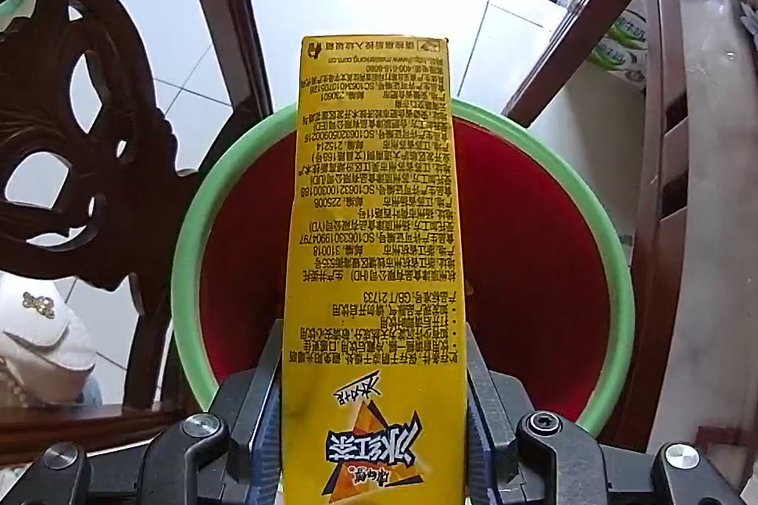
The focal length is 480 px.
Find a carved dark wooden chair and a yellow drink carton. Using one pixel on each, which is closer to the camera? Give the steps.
Carved dark wooden chair: at (10, 98), depth ≈ 17.8 cm
Yellow drink carton: at (373, 286), depth ≈ 9.4 cm
Compare the depths: 9.4 < 17.8
Answer: yellow drink carton
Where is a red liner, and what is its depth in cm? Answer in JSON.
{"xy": [541, 223], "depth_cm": 29.6}
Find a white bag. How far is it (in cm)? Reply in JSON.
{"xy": [26, 333], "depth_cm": 24.4}
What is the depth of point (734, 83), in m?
0.233
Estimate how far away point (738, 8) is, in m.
0.261
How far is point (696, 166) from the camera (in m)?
0.230
